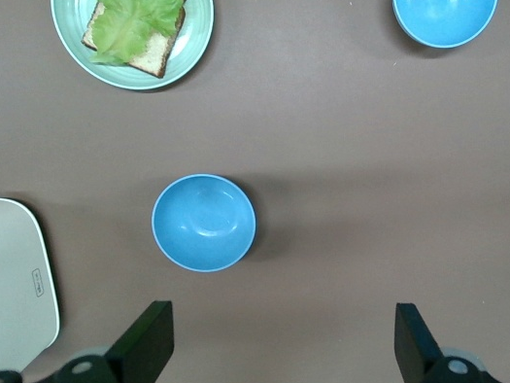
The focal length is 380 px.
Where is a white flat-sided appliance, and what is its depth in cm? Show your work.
Position in the image: (22, 282)
Endpoints: (28, 208), (28, 365)
Apparent span = 365 - 208 = 157 px
True span ≈ 20.2 cm
Distance from the camera = focal length · true span / apparent span = 380 · 20.2 / 157 = 48.9 cm
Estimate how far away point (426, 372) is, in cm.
10.9
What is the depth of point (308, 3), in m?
0.507
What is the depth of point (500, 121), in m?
0.549
